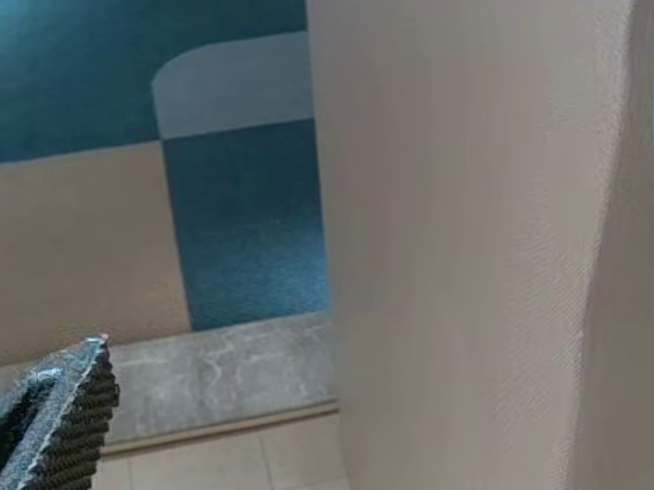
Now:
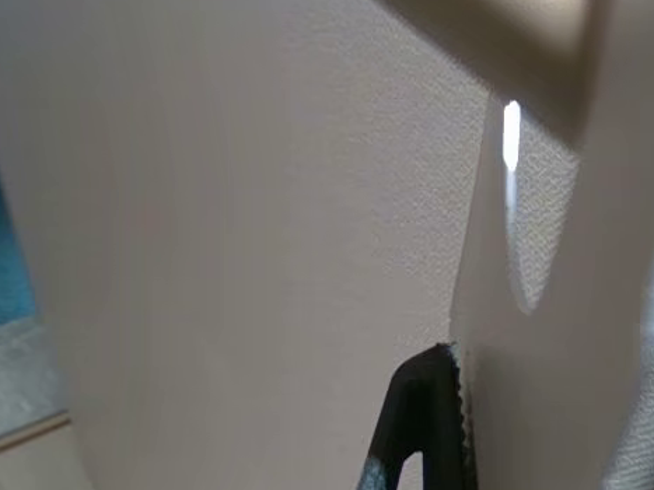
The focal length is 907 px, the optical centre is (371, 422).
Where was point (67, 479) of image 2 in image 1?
[324, 462]
